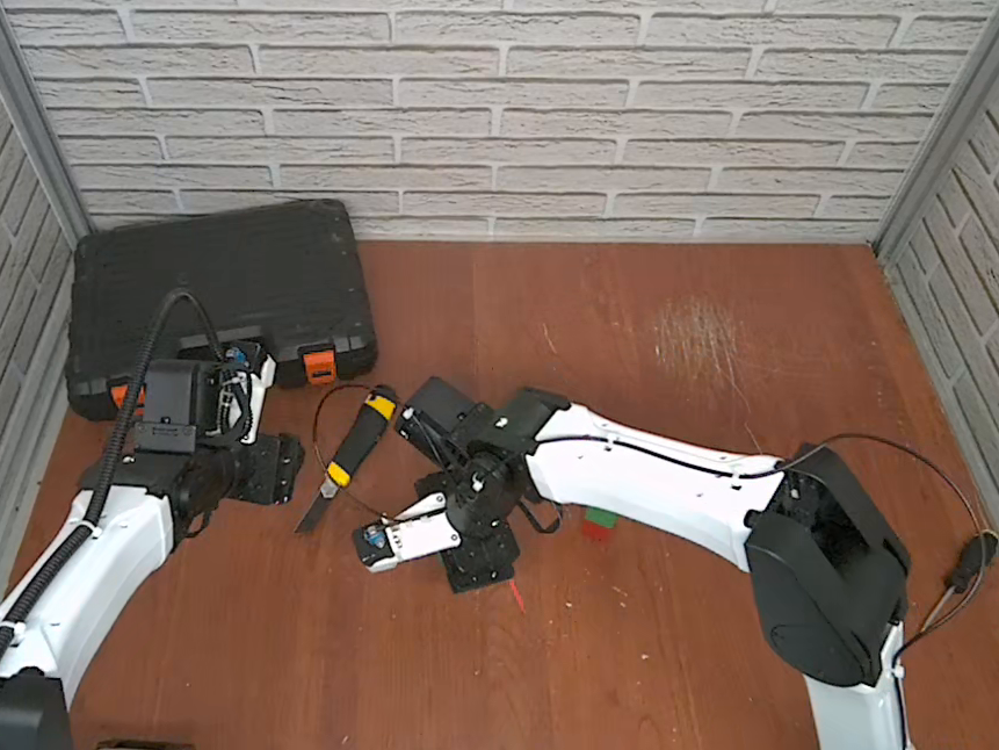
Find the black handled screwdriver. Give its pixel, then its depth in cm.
(983, 545), 91.0 cm
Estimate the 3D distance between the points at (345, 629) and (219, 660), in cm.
12.9
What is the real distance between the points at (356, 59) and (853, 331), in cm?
75.1
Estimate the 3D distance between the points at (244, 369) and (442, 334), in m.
0.379
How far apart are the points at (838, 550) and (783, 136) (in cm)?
74.7
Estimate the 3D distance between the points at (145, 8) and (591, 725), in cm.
92.8
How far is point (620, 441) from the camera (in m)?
0.600
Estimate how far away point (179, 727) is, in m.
0.828
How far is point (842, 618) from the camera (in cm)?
50.2
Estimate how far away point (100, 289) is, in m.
1.080
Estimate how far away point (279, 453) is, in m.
0.790
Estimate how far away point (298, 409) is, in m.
1.046
